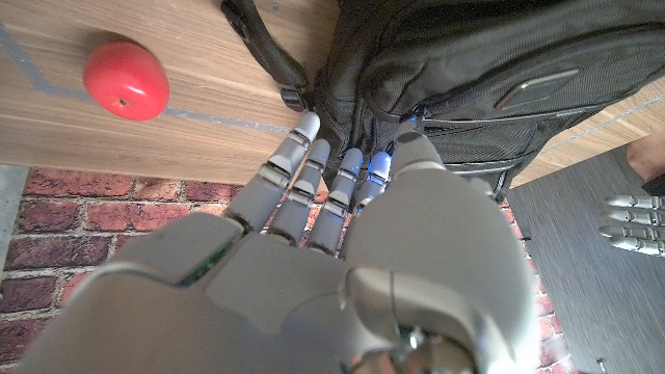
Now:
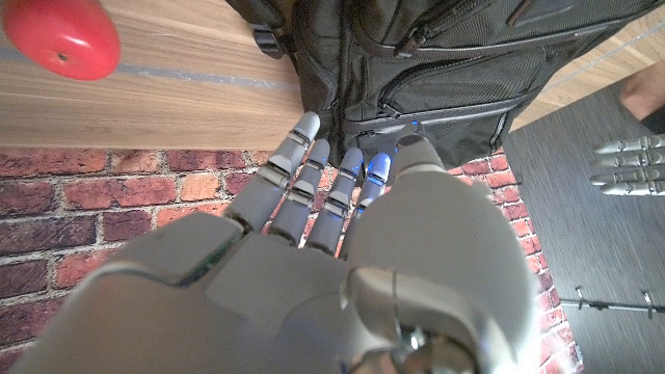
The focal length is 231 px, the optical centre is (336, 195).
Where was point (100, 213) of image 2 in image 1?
[115, 235]
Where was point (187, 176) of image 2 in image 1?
[201, 205]
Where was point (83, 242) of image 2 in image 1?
[94, 262]
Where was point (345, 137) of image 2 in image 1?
hidden
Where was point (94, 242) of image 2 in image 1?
[103, 263]
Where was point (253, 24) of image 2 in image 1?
[281, 84]
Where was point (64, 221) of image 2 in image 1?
[81, 240]
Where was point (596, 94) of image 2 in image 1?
[598, 157]
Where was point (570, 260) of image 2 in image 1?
[588, 326]
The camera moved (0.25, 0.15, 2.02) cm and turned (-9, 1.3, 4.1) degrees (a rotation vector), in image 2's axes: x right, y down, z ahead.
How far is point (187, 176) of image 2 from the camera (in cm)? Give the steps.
In image 1: (201, 205)
Lens distortion: small
With the camera's turn undone = (201, 205) rotated by (9, -1.3, -4.1) degrees = (193, 179)
Disparity in x = 193 - 187 = 6 px, too small to triangulate
Estimated depth ≈ 56.2 cm
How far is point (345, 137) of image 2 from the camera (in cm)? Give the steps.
In image 1: hidden, so can't triangulate
Estimated depth ≈ 31.5 cm
